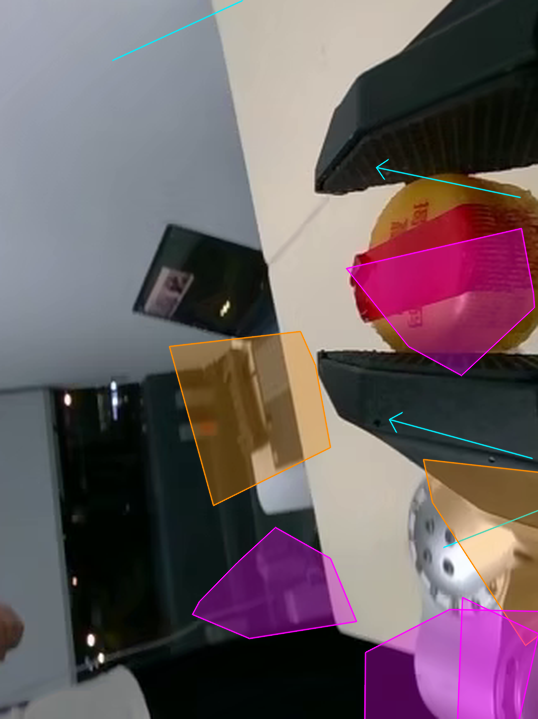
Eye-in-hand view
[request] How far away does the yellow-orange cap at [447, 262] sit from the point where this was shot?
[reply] 8.1 cm
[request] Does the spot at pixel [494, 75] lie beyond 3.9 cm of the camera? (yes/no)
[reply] Yes
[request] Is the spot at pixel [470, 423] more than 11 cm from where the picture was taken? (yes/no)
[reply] No
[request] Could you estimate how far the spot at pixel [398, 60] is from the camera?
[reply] 7.3 cm
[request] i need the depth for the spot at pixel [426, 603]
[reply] 27.4 cm
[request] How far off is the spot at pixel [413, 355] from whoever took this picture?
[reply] 8.2 cm
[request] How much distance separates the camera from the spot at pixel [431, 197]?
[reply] 8.4 cm
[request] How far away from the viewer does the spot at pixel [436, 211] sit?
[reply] 8.3 cm
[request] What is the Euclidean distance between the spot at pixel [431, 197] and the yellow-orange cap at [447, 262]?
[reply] 1.0 cm
